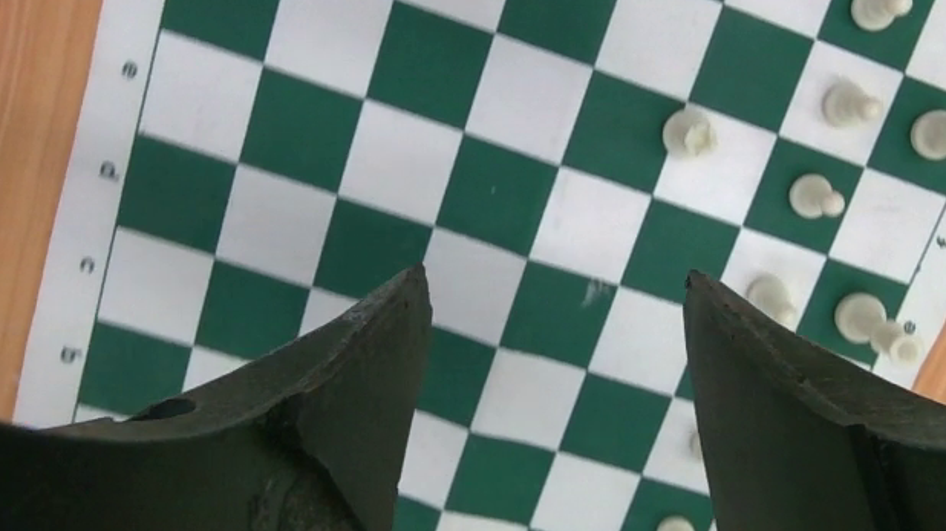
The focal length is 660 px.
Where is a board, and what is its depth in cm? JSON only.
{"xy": [423, 16], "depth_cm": 23.2}
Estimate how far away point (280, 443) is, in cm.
6.8
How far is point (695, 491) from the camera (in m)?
0.28
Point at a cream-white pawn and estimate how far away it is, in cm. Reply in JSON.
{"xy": [815, 199], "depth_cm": 24.9}
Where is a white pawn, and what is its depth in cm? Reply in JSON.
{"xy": [882, 2], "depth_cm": 22.9}
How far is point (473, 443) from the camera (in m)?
0.27
